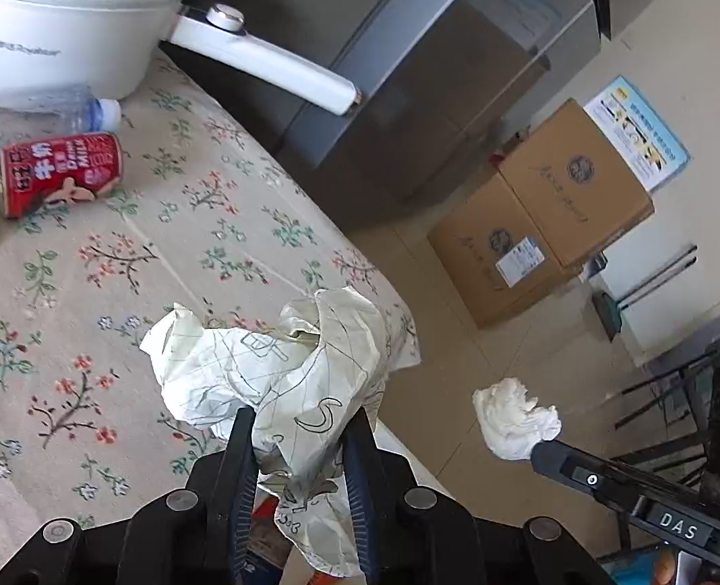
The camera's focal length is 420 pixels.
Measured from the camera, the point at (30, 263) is 20.4 centimetres away.
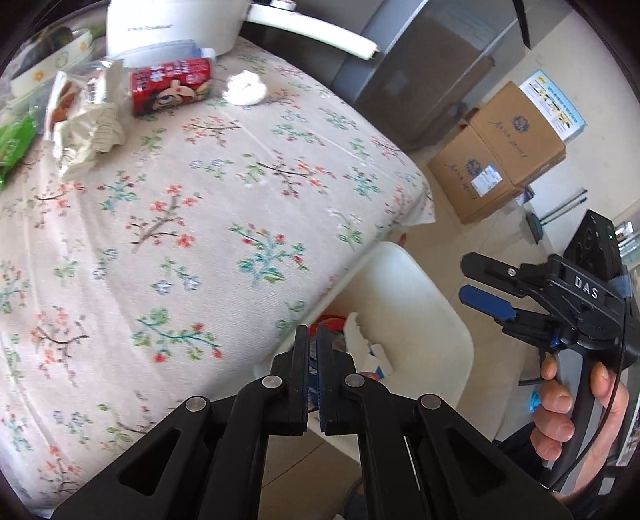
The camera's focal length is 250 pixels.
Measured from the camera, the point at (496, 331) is 82.0 centimetres away.
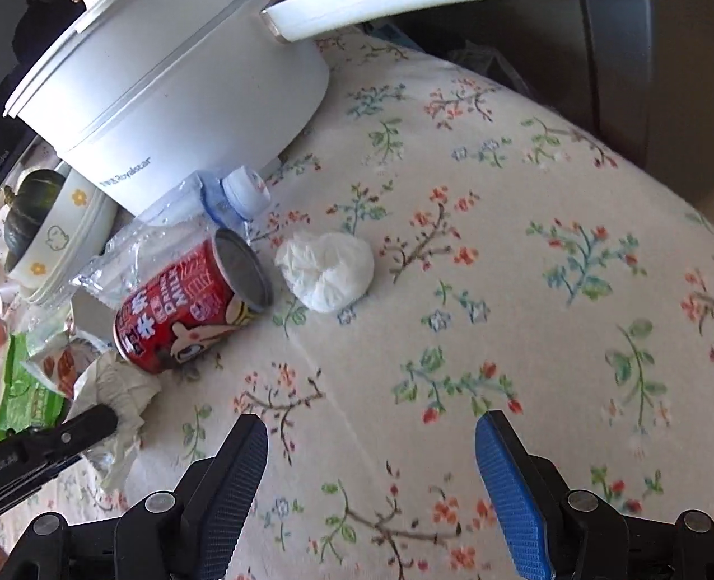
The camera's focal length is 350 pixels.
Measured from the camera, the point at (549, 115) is 20.2 centimetres away.
